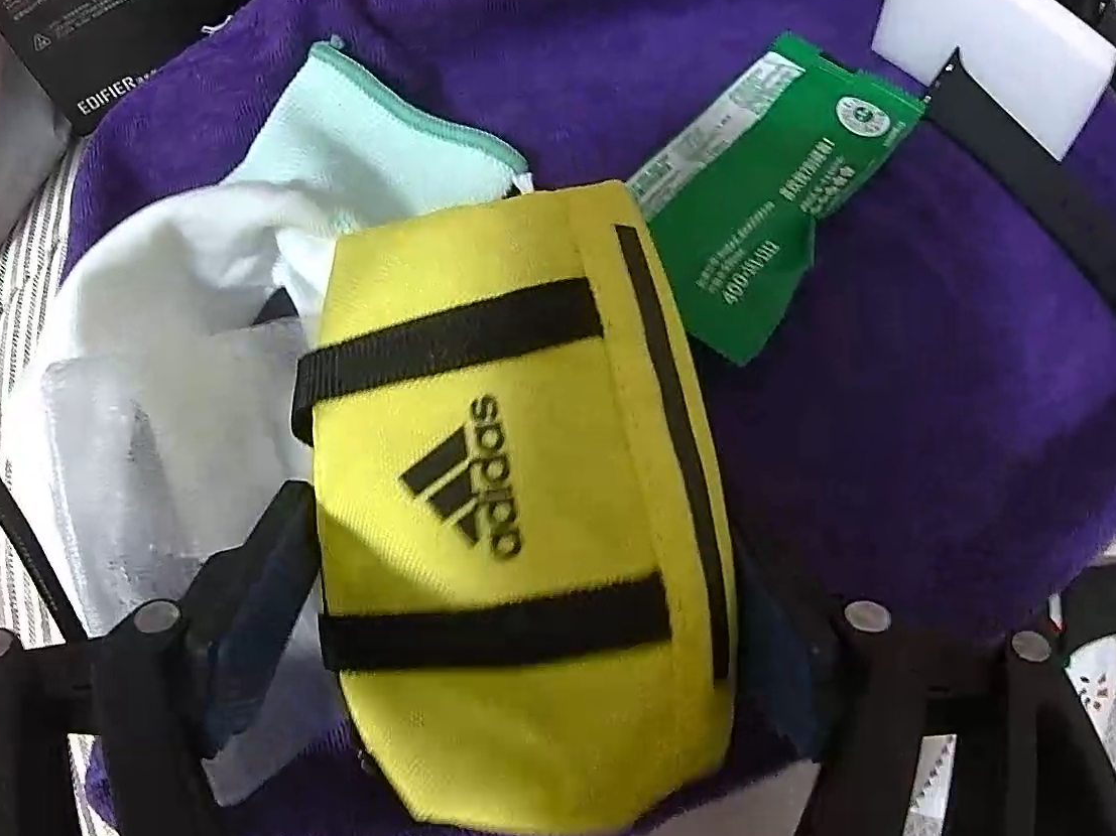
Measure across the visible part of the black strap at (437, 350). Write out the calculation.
Physical size ≈ 5.7 cm
Opposite edges: (293, 404), (591, 293)
Apparent size = √((591 - 293)² + (404 - 293)²) = 318 px
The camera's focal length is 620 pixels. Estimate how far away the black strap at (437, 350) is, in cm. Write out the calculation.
Depth = focal length · physical size / apparent size = 620 · 5.7 / 318 = 11.1 cm
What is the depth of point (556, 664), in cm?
8.0
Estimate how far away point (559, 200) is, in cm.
11.1
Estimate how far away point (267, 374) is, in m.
0.116
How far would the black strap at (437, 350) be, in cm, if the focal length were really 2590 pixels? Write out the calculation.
Depth = focal length · physical size / apparent size = 2590 · 5.7 / 318 = 46.4 cm
